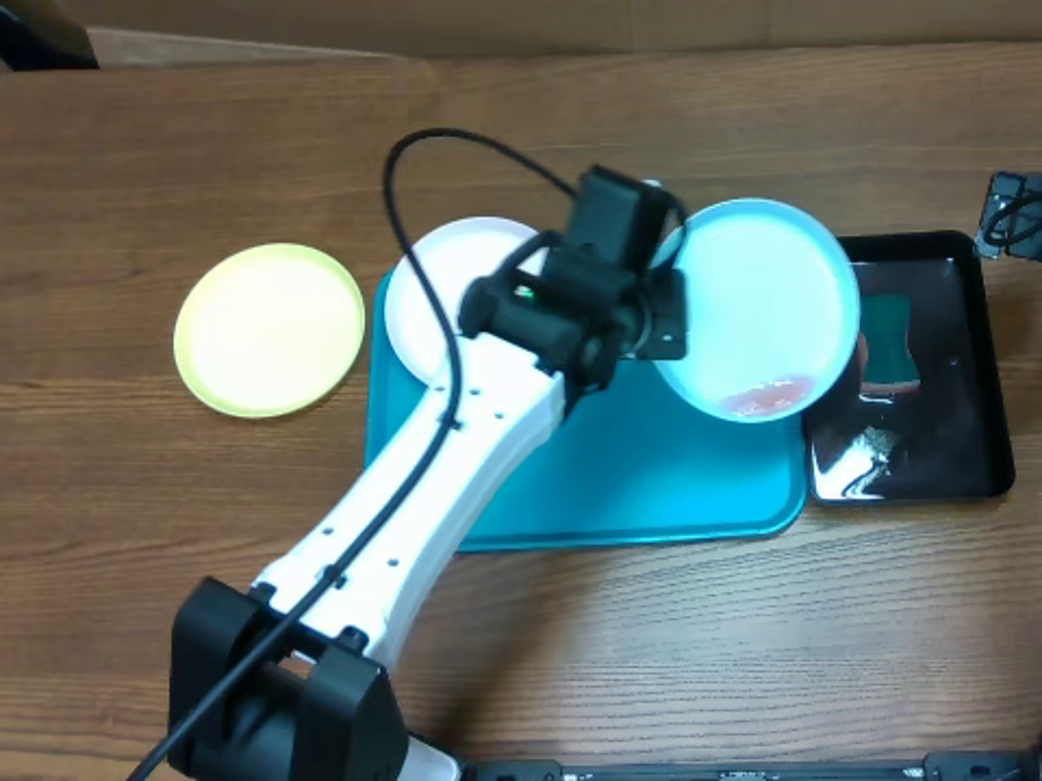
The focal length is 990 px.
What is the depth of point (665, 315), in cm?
70.8
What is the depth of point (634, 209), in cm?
57.7
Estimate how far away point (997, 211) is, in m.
0.784
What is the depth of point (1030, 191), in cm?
76.2
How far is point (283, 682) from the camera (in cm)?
47.0
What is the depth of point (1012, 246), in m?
0.763
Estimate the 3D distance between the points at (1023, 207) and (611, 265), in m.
0.362
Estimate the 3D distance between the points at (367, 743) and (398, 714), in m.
0.025
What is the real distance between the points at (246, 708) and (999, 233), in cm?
62.7
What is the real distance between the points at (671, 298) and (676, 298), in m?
0.003
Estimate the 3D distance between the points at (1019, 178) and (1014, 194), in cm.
1.2
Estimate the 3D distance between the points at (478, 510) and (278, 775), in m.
0.149
